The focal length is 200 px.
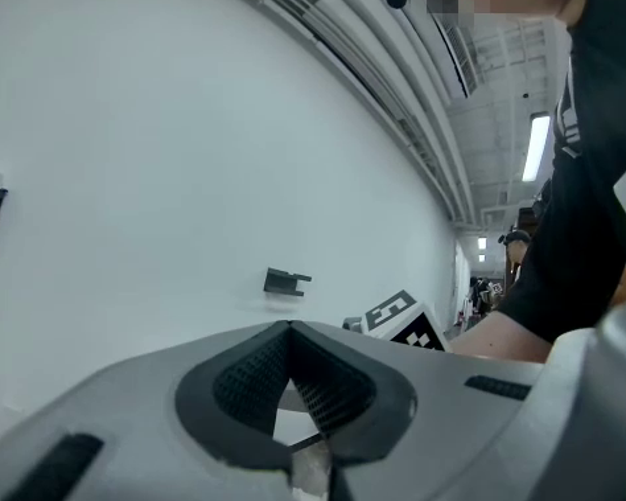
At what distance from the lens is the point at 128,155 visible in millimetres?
409

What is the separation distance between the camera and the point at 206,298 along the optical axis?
2.035 feet

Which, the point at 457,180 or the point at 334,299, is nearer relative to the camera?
the point at 334,299

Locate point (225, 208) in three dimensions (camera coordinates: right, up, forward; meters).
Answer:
(-0.311, 0.147, 0.652)

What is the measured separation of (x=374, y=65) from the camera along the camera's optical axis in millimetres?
1060

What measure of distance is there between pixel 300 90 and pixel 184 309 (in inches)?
46.28

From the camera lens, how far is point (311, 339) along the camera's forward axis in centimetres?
8.9

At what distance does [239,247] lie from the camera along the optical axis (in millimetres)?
700

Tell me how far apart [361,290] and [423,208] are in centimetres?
156.0

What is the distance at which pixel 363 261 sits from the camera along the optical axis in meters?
1.271

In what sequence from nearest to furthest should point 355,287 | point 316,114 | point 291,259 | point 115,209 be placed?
point 115,209
point 291,259
point 316,114
point 355,287

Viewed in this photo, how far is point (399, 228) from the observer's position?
168.1cm

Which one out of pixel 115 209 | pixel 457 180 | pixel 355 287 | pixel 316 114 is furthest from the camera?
pixel 457 180

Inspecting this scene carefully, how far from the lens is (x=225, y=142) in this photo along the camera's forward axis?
2.069ft

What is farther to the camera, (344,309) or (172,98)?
(344,309)

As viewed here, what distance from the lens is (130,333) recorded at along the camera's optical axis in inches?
17.67

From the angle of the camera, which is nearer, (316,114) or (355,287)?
(316,114)

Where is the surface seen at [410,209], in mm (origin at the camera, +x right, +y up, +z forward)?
(970, 385, 1885)

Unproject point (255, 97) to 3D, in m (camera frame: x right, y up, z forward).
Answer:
(-0.240, 0.674, 0.700)

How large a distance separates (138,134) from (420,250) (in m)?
2.444

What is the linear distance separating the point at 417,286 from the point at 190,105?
2359mm

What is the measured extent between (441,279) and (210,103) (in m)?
3.527

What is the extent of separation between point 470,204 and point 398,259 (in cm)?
213.1
